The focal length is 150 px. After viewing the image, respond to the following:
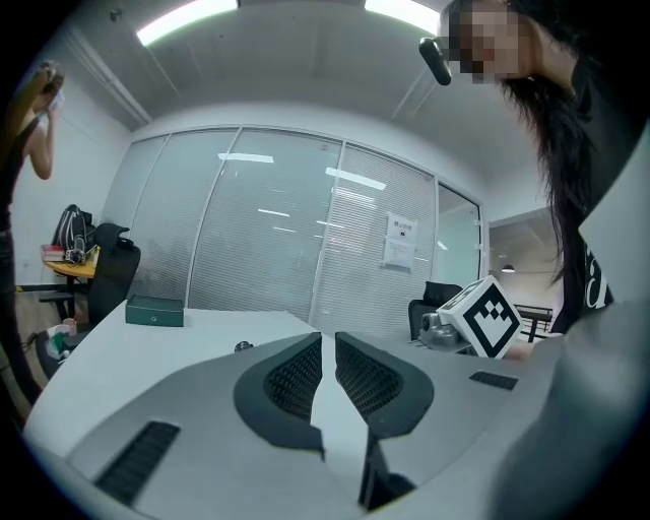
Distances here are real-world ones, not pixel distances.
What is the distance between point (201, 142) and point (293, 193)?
4.106 ft

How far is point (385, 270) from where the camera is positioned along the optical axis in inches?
49.76

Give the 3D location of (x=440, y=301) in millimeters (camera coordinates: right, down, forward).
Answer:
(836, 318, 942)

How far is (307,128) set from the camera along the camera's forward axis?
1267 millimetres

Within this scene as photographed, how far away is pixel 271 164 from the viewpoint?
3.964 feet

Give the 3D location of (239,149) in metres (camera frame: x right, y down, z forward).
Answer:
(-0.830, -1.040, 1.178)

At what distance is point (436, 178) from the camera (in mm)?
1400

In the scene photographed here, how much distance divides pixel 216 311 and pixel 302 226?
84.0cm

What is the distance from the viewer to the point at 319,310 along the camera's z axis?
1.175 metres

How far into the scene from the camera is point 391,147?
1375 millimetres

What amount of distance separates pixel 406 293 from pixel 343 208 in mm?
939

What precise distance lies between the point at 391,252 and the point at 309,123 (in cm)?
153.2

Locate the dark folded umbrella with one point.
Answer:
(241,347)

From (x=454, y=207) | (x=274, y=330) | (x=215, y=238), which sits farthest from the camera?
(x=454, y=207)

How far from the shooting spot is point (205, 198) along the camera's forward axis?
111.2 cm

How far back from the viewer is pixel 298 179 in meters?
1.227

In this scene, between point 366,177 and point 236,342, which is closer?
point 236,342
